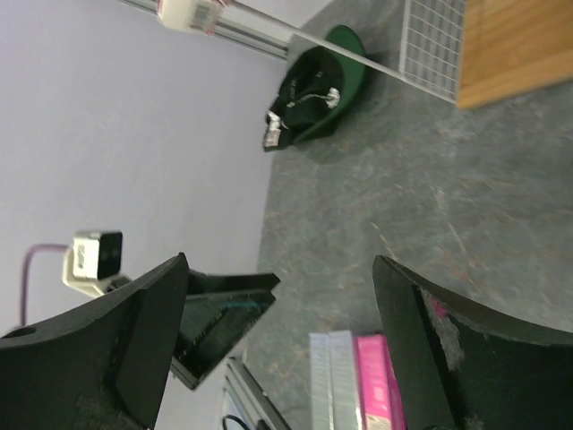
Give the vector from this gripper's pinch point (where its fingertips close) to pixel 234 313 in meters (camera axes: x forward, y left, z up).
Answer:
(0.119, 0.037, -0.054)

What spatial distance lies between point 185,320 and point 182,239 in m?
0.503

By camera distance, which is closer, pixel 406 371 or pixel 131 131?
pixel 406 371

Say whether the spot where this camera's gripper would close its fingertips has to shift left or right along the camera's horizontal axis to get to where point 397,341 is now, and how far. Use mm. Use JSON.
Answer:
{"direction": "right", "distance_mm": 40}

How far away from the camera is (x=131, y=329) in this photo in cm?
9.4

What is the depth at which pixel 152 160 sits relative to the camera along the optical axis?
0.710 meters

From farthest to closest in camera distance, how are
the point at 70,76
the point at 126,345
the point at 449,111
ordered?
the point at 70,76
the point at 449,111
the point at 126,345

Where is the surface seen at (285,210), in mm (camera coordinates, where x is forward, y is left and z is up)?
(653, 0, 11)

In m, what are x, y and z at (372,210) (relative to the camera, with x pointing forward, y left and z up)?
(0.434, -0.109, 0.007)

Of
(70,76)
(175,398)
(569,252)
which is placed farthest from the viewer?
(175,398)

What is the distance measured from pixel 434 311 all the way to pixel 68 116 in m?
0.736

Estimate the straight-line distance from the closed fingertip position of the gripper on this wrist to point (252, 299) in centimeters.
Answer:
13.0

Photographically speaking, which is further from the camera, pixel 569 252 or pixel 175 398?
pixel 175 398

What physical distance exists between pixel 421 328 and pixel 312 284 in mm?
444

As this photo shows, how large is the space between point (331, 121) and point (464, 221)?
26.9 cm

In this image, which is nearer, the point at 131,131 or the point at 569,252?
the point at 569,252

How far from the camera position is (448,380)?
8.2 centimetres

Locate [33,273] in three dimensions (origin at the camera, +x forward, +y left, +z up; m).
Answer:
(0.634, 0.461, -0.106)

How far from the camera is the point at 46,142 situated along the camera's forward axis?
63.0 cm

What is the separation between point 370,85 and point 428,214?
0.210 metres

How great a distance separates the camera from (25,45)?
1.990 feet

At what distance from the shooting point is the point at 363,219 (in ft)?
1.470

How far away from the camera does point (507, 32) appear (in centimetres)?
28.9

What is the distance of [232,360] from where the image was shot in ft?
2.630

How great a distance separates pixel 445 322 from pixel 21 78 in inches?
30.45

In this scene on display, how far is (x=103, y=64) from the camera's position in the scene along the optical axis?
659mm

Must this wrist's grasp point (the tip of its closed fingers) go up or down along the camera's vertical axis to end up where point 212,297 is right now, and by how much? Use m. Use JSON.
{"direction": "down", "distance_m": 0.042}
